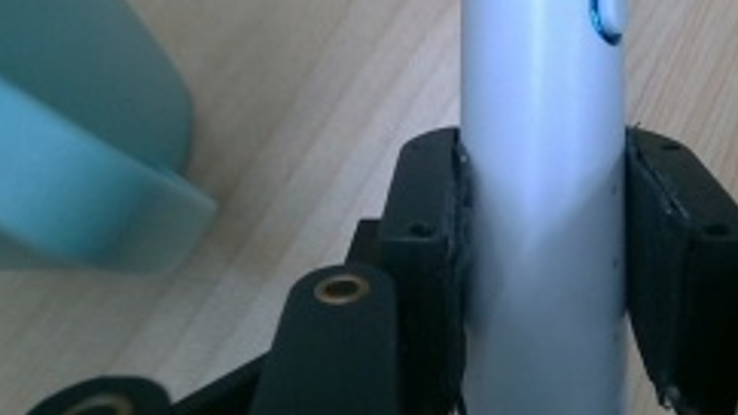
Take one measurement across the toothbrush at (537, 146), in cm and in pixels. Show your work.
Actual size ≈ 2.2 cm
Opposite edges: (465, 146), (623, 146)
Size in the image = 623 - 465 = 158 px
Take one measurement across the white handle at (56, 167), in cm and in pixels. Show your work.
Actual size ≈ 1.6 cm
Opposite edges: (17, 238), (78, 129)
Size in the image = √((78 - 17)² + (238 - 129)²) = 125 px
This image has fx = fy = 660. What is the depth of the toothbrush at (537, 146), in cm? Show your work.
Depth = focal length · actual size / size in the image = 660 · 2.2 / 158 = 9.2 cm
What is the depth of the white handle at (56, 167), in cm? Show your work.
Depth = focal length · actual size / size in the image = 660 · 1.6 / 125 = 8.4 cm
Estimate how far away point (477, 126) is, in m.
0.094
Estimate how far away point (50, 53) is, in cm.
11.0
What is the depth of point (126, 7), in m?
0.150
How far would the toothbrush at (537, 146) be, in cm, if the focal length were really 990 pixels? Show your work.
Depth = focal length · actual size / size in the image = 990 · 2.2 / 158 = 13.8 cm
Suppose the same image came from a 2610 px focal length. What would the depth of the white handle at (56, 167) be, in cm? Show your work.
Depth = focal length · actual size / size in the image = 2610 · 1.6 / 125 = 33.4 cm
